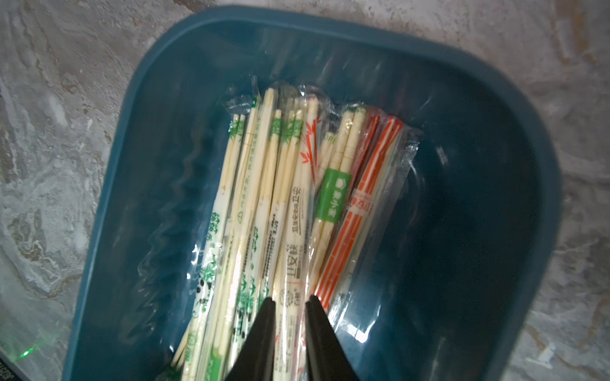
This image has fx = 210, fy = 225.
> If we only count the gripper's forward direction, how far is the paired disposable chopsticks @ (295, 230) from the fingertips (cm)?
The paired disposable chopsticks @ (295, 230): 3.6cm.
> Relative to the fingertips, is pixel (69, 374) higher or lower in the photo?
Pixel (69, 374) is lower in the photo.
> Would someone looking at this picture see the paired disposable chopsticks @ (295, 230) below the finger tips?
No.
